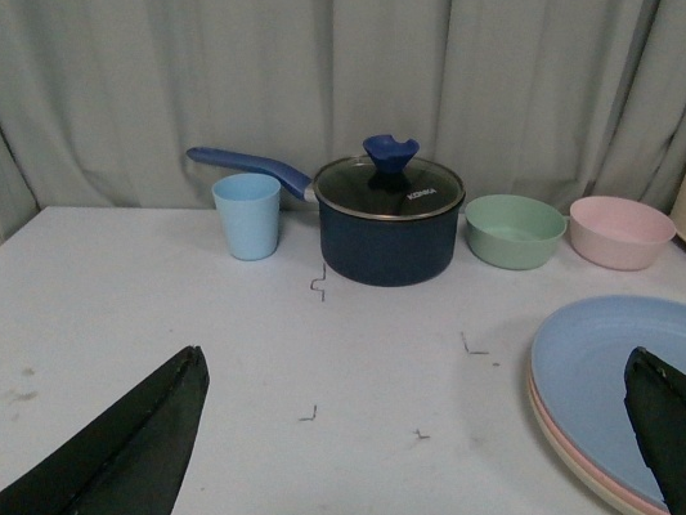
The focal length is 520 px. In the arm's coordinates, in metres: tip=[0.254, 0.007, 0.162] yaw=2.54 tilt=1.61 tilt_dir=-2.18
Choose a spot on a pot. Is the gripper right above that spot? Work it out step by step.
Pot: at (389, 204)
Where the gripper would land: below the picture
Error right in the picture ≈ 0.032 m
Error up in the picture ≈ 0.408 m
Picture right, in the arm's axes = (cos(yaw), sin(yaw)) = (cos(2.54), sin(2.54)) = (-0.824, 0.566)
Picture up, in the arm's axes = (-sin(yaw), cos(yaw)) = (-0.566, -0.824)
Move = error right × picture right + error up × picture up = 0.032 × (-0.824, 0.566) + 0.408 × (-0.566, -0.824) = (-0.257, -0.318) m
Target = tip + move = (0.254, 0.007) + (-0.257, -0.318) = (-0.003, -0.311) m
Length of the move = √((-0.257)² + (-0.318)²) = 0.409 m
Lined up (within 0.02 m)? 0.409 ≥ 0.02, so no
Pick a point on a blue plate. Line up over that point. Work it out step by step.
Blue plate: at (583, 344)
Where the gripper would land: below the picture
Error right in the picture ≈ 0.206 m
Error up in the picture ≈ 0.285 m
Picture right, in the arm's axes = (cos(yaw), sin(yaw)) = (cos(2.54), sin(2.54)) = (-0.824, 0.566)
Picture up, in the arm's axes = (-sin(yaw), cos(yaw)) = (-0.566, -0.824)
Move = error right × picture right + error up × picture up = 0.206 × (-0.824, 0.566) + 0.285 × (-0.566, -0.824) = (-0.331, -0.118) m
Target = tip + move = (0.254, 0.007) + (-0.331, -0.118) = (-0.077, -0.111) m
Length of the move = √((-0.331)² + (-0.118)²) = 0.351 m
Lined up before the move (within 0.02 m)? 0.351 ≥ 0.02, so no
